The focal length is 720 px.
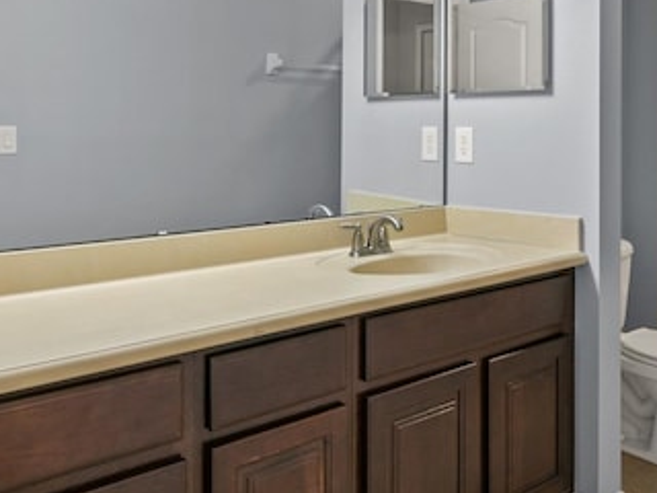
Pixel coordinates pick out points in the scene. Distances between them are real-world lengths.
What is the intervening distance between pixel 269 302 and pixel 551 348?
3.20 ft

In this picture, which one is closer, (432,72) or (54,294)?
(54,294)

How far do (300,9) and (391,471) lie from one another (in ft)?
4.34

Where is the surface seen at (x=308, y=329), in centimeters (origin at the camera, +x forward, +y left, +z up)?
(155, 4, -17)

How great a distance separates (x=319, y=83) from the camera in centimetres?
221

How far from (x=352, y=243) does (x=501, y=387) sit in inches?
24.7

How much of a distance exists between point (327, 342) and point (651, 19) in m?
2.46

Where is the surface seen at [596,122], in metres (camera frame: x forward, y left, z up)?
(2.08, -0.80, 0.37)

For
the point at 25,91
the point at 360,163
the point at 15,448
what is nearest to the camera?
the point at 15,448

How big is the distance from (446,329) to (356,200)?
2.22 ft

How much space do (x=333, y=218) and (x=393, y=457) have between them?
2.64ft

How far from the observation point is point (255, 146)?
81.3 inches

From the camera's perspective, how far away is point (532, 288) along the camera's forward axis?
80.3 inches

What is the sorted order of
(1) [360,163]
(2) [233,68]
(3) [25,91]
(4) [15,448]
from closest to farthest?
1. (4) [15,448]
2. (3) [25,91]
3. (2) [233,68]
4. (1) [360,163]

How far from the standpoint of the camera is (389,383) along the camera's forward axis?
1716 millimetres

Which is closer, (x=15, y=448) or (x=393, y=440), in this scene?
(x=15, y=448)

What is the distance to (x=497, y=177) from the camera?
7.78ft

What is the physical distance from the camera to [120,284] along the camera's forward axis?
178 cm

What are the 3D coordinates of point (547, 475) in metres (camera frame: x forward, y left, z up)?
(2.17, -0.65, -0.67)

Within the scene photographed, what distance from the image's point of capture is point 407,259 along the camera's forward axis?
87.2 inches

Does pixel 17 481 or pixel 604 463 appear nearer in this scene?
pixel 17 481

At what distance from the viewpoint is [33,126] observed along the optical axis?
1682mm

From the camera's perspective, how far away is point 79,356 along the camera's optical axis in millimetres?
1225
